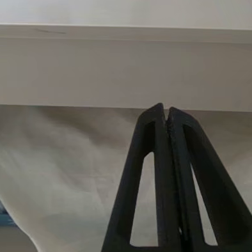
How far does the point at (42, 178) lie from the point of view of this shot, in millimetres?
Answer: 719 millimetres.
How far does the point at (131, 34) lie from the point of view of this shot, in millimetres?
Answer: 386 millimetres.
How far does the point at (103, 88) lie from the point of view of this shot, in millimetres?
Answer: 438 millimetres.
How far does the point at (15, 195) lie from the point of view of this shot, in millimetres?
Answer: 726 millimetres.
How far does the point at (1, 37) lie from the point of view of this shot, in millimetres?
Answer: 400 millimetres.
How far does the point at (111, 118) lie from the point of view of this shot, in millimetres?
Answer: 701 millimetres.
